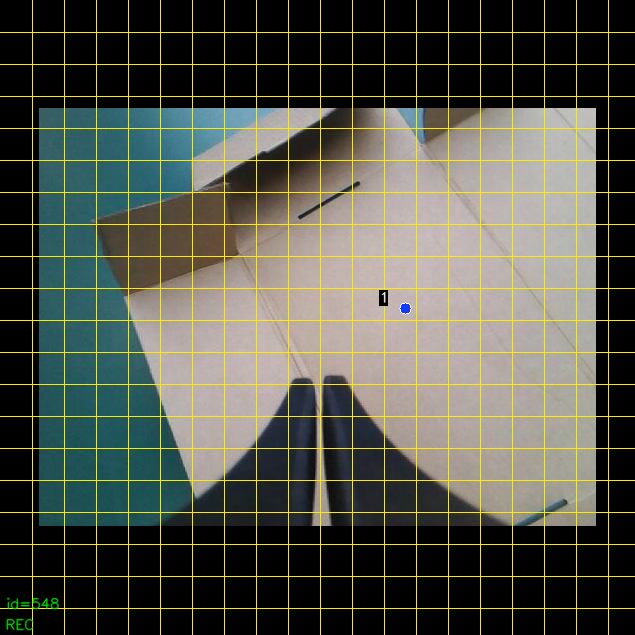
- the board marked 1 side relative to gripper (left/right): right
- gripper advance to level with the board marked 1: 20.8 cm
